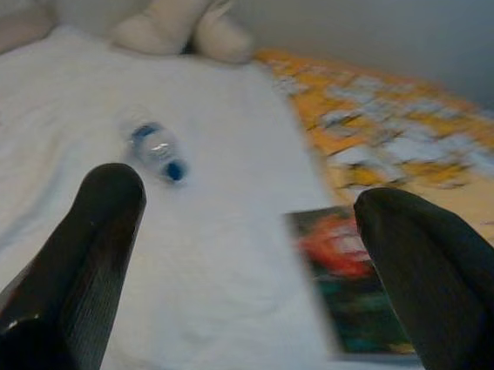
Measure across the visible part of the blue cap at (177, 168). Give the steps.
Actual span ≈ 3.0 cm
Opposite edges: (168, 178), (183, 163)
Apparent span = sqrt((183 - 168)^2 + (178 - 163)^2) = 21 px
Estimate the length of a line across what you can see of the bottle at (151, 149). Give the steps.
Actual span ≈ 6.4 cm
Opposite edges: (141, 160), (169, 132)
Apparent span = sqrt((169 - 141)^2 + (160 - 132)^2) = 40 px
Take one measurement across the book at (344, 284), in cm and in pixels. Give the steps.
Actual span ≈ 19.8 cm
Opposite edges: (312, 211), (378, 359)
Apparent span = sqrt((378 - 312)^2 + (359 - 211)^2) = 162 px
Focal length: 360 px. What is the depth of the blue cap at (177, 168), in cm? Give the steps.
Distance from the camera = focal length * actual span / apparent span = 360 * 3.0 / 21 = 51.4 cm
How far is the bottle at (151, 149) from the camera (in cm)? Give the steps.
Distance from the camera = focal length * actual span / apparent span = 360 * 6.4 / 40 = 57.6 cm
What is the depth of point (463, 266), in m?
0.07
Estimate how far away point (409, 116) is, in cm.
100.2
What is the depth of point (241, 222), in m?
0.46
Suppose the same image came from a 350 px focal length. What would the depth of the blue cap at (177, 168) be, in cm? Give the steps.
Distance from the camera = focal length * actual span / apparent span = 350 * 3.0 / 21 = 50.0 cm
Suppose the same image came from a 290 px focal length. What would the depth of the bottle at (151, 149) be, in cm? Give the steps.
Distance from the camera = focal length * actual span / apparent span = 290 * 6.4 / 40 = 46.4 cm
